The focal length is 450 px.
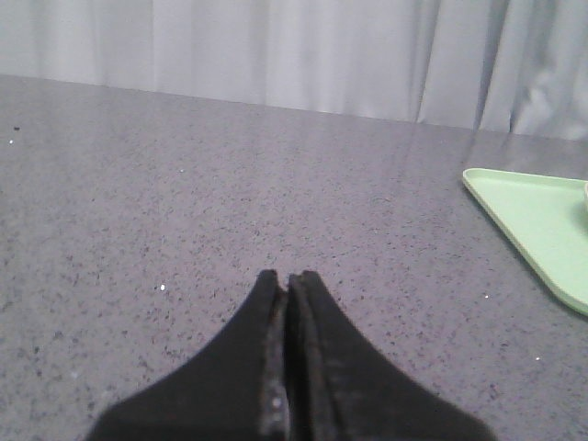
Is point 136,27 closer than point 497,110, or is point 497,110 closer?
point 136,27

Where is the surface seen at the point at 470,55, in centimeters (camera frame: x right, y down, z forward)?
(27.8, -22.8, 71.6)

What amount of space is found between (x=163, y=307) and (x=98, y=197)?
16.3 centimetres

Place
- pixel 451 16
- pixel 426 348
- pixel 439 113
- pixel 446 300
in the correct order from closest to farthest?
1. pixel 426 348
2. pixel 446 300
3. pixel 451 16
4. pixel 439 113

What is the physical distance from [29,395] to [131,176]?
0.847 ft

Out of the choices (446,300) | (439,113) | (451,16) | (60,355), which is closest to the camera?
(60,355)

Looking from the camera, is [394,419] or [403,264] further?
[403,264]

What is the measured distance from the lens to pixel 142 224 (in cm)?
35.9

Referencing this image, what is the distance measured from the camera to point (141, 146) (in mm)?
516

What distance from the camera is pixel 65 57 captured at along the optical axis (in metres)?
0.718

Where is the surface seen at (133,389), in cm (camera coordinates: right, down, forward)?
(-7.8, 9.1, 21.9)

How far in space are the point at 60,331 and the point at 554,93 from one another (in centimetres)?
78.8

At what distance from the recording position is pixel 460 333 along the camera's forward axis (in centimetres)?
28.3

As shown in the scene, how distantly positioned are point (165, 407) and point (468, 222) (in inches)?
16.25

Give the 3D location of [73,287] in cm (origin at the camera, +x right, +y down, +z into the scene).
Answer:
(-13.7, 5.4, 28.2)

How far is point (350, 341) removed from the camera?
0.083 m

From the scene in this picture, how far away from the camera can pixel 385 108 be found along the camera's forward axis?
75.7 centimetres

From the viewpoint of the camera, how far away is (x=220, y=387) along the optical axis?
0.066 m

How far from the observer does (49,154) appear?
0.464 meters

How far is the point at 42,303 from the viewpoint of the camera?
265 millimetres

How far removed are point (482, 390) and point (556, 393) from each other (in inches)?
1.67

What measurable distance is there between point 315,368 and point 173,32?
71.0cm

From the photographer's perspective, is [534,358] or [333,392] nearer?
[333,392]
